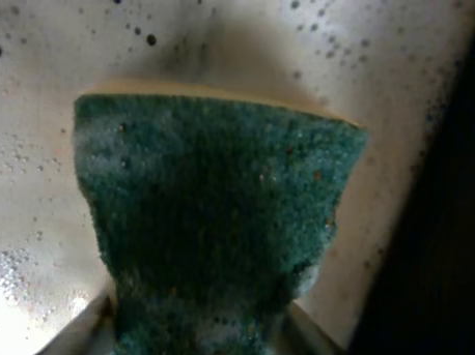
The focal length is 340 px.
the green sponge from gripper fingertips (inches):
1.6
